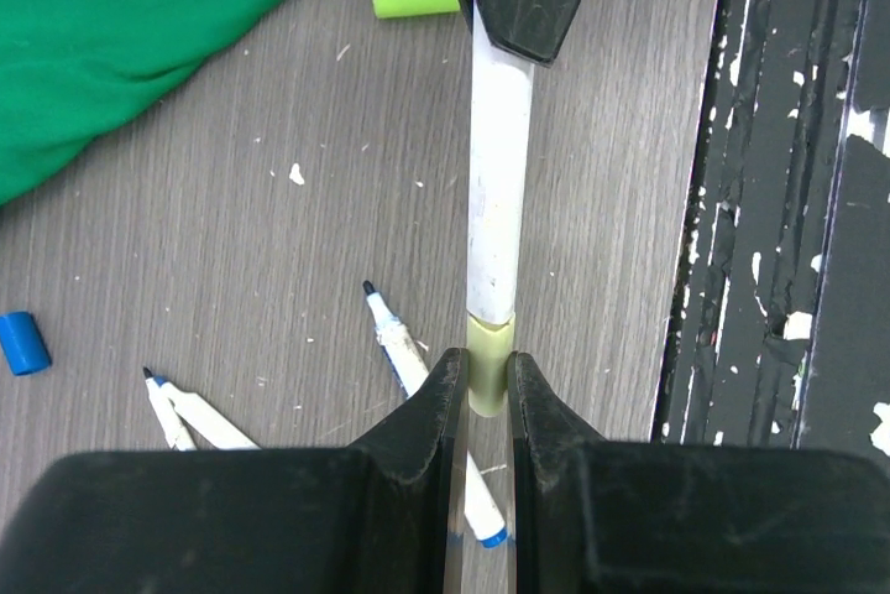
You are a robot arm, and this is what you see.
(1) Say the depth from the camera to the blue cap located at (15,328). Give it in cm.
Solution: approx. 26.8 centimetres
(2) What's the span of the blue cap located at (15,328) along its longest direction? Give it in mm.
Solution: approx. 33 millimetres
